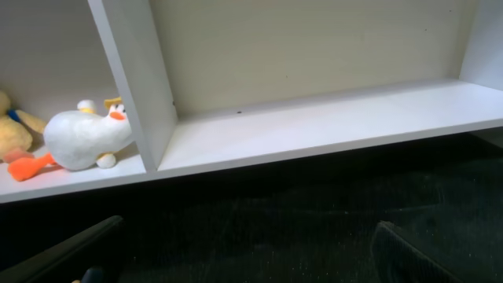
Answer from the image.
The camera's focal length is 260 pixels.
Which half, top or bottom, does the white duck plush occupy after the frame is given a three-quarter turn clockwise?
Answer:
Bottom
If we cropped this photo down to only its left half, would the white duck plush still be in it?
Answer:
Yes
